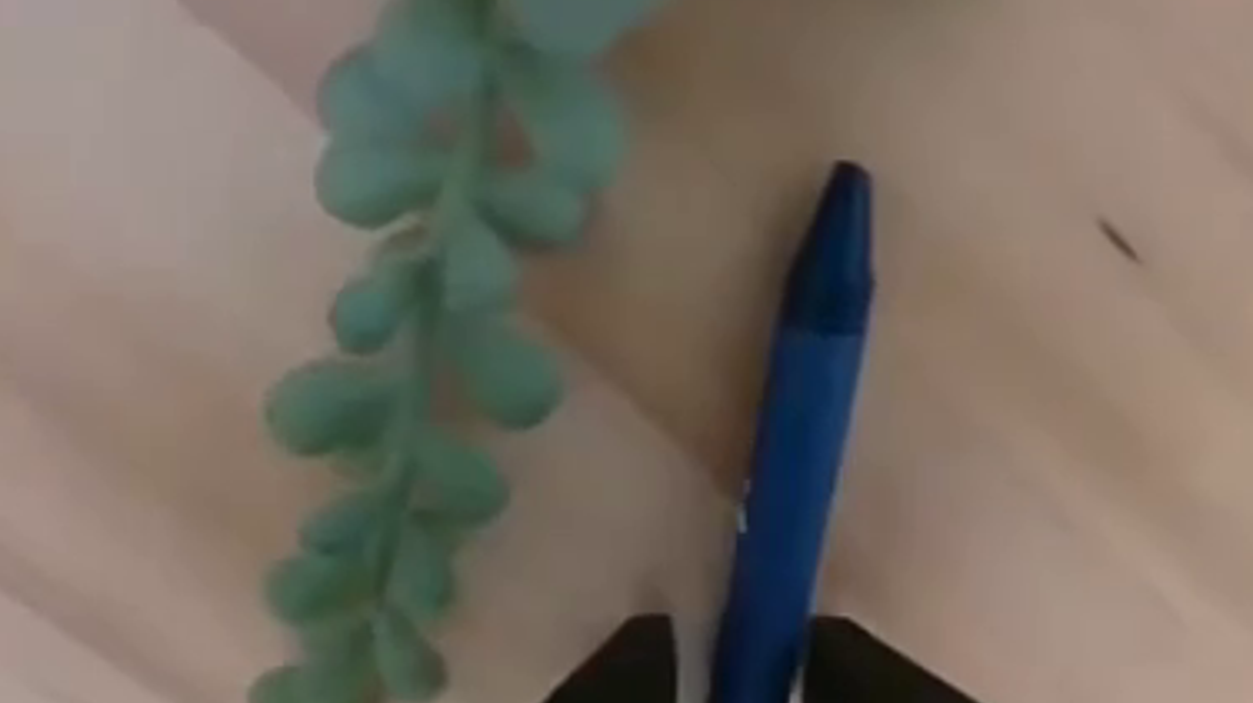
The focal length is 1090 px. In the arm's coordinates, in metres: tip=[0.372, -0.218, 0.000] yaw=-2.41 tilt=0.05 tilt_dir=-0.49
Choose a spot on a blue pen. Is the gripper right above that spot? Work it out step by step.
Blue pen: at (781, 501)
Spot straight below the gripper: (751, 655)
Offset right in the picture: about 0.002 m
Offset up in the picture: about 0.019 m
Picture right, in the arm's axes = (cos(yaw), sin(yaw)) = (cos(-2.41), sin(-2.41)) = (-0.744, -0.668)
Picture up, in the arm's axes = (-sin(yaw), cos(yaw)) = (0.668, -0.744)
Move = offset right * picture right + offset up * picture up = 0.002 * (-0.744, -0.668) + 0.019 * (0.668, -0.744) = (0.011, -0.015) m
Goal = tip + move = (0.372, -0.218) + (0.011, -0.015) = (0.383, -0.233) m
Length of the move = sqrt(0.011^2 + (-0.015)^2) = 0.019 m
Lined up (within 0.02 m)? 0.019 < 0.02, so yes
